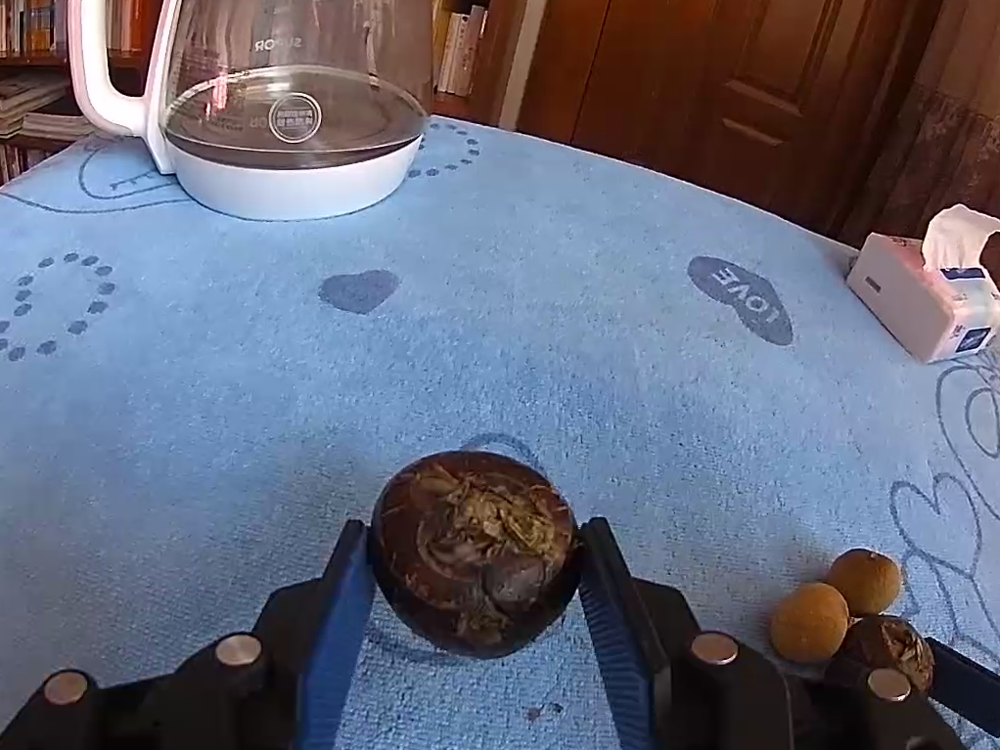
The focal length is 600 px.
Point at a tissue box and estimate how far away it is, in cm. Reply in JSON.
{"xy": [941, 315], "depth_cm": 29.9}
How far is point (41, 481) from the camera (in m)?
0.15
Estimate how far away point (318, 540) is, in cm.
16.1
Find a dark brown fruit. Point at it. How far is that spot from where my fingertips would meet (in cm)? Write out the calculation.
Where the fingertips would meet: at (474, 537), depth ≈ 13.1 cm
Dark brown fruit: at (474, 536), depth ≈ 10.6 cm
Ahead = object depth - fingertip depth = 10.6 - 13.1 = -2.5 cm
Right of the fingertips ≈ 0.0 cm
Down from the fingertips ≈ -0.7 cm
Straight-line distance = sqrt(ahead^2 + right^2 + down^2) = sqrt((-2.5)^2 + 0.0^2 + (-0.7)^2) = 2.6 cm
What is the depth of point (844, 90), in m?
1.03
